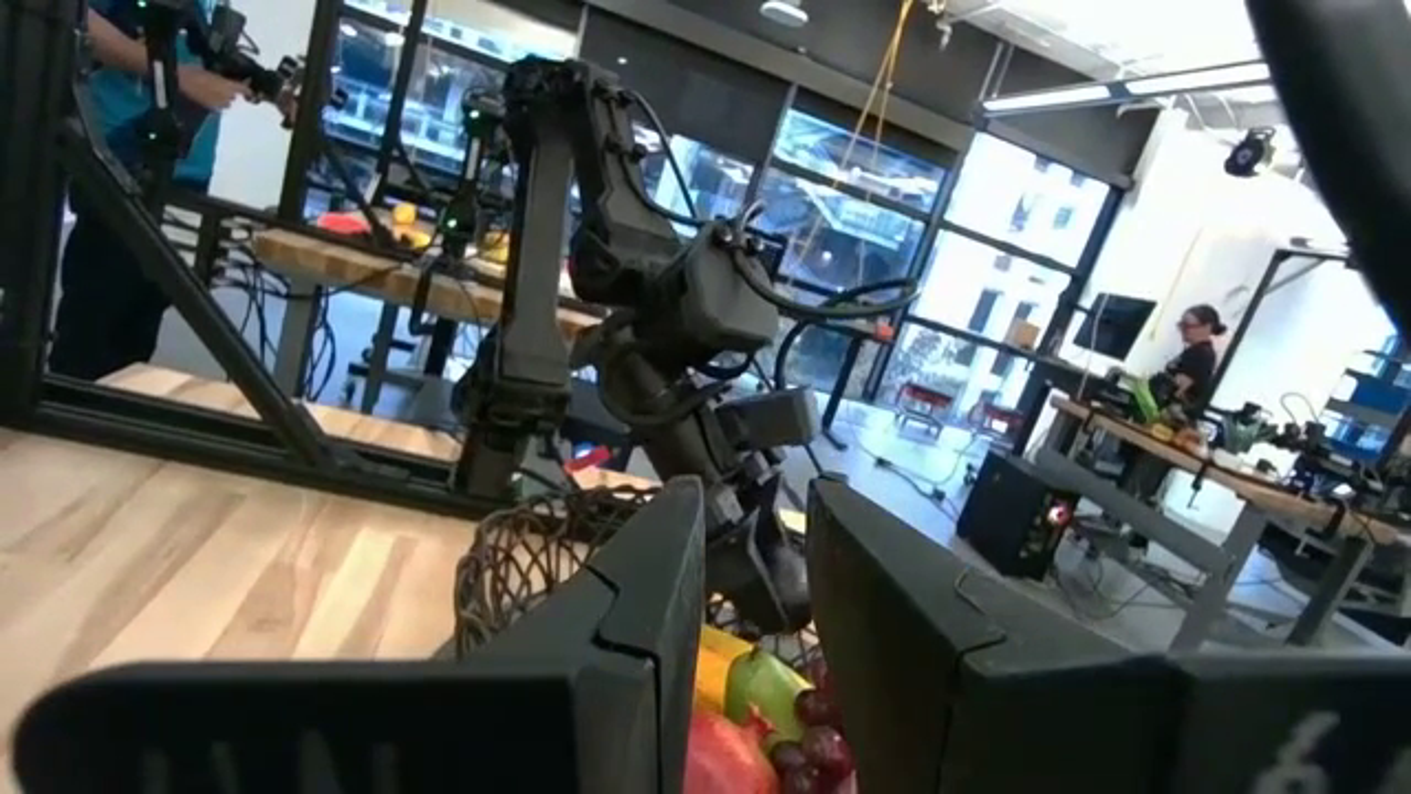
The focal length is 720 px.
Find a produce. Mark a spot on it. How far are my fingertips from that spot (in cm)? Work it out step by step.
Where the fingertips would meet: pixel (770, 514), depth ≈ 10.9 cm
Produce: pixel (766, 684), depth ≈ 37.0 cm
Ahead = object depth - fingertip depth = 37.0 - 10.9 = 26.1 cm
Right of the fingertips ≈ 2.3 cm
Down from the fingertips ≈ 13.2 cm
Straight-line distance = sqrt(ahead^2 + right^2 + down^2) = sqrt(26.1^2 + 2.3^2 + 13.2^2) = 29.3 cm
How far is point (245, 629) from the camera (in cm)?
42.2
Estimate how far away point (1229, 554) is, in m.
2.684
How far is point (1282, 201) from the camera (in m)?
4.170
